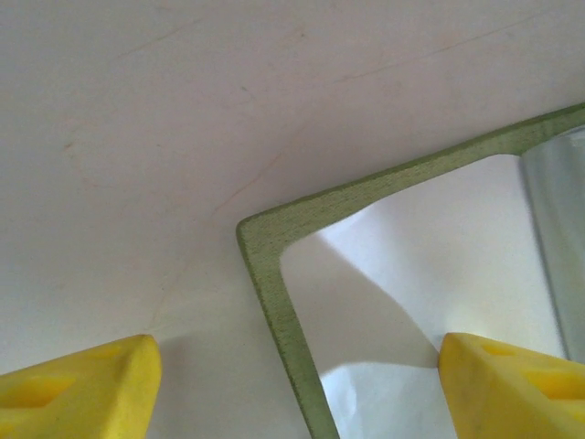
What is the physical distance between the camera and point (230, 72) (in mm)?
97

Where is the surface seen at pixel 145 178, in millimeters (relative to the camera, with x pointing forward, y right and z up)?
(103, -42, 11)

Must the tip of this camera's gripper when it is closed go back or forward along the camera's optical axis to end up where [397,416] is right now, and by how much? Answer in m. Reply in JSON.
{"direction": "forward", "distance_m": 0.019}

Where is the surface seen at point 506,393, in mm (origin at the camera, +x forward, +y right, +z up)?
(65, 39, -32)

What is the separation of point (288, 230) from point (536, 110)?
0.075m

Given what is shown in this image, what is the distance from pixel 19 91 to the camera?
10.0 cm

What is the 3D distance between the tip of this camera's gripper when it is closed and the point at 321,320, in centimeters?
1.6

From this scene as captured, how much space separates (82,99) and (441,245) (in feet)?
0.360

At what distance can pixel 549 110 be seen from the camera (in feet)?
0.315

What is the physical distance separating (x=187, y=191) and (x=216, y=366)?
2.16 inches

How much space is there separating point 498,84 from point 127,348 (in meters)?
0.115

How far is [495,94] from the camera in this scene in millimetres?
96

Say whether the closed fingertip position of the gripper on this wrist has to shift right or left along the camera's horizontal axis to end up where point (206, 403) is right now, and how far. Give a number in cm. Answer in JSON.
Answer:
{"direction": "left", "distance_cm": 2.9}

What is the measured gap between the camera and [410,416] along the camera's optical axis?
11.3 cm

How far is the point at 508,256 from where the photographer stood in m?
0.103

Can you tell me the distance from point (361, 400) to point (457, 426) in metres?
0.033

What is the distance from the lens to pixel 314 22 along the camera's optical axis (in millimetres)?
94

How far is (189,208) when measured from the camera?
10.4cm

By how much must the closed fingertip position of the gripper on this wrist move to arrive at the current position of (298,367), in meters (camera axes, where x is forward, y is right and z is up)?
(0.016, 0.000, -0.011)

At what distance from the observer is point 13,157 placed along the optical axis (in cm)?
10.3

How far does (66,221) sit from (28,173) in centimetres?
1.7

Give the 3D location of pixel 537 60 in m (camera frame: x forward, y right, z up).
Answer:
(0.094, 0.065, 0.042)
